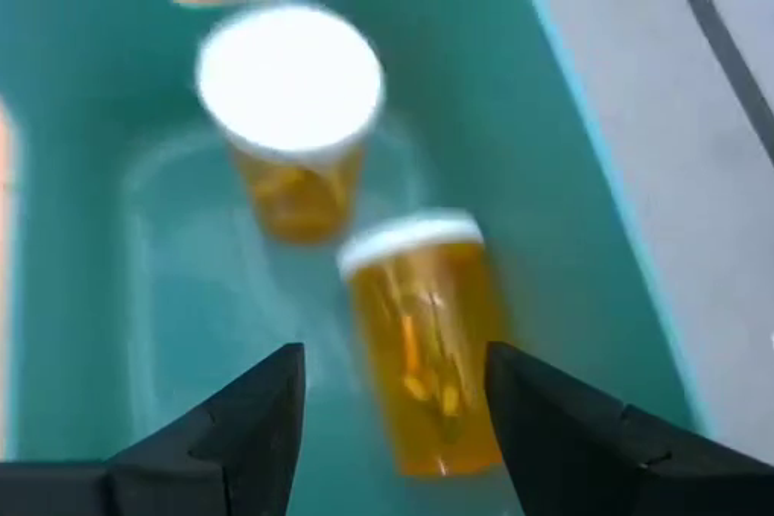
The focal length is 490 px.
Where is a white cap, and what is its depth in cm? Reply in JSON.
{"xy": [288, 73], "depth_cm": 12.3}
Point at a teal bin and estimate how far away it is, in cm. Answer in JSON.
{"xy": [158, 294], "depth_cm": 17.2}
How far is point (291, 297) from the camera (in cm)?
17.4
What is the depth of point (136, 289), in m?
0.17
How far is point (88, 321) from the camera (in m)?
0.15
